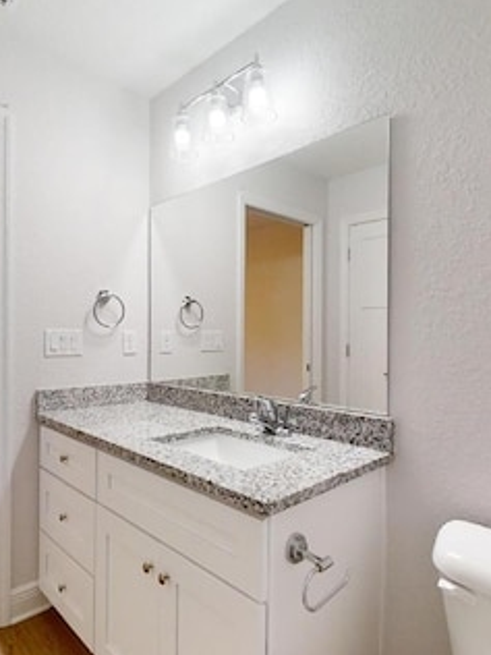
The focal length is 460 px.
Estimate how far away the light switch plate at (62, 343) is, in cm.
195.0
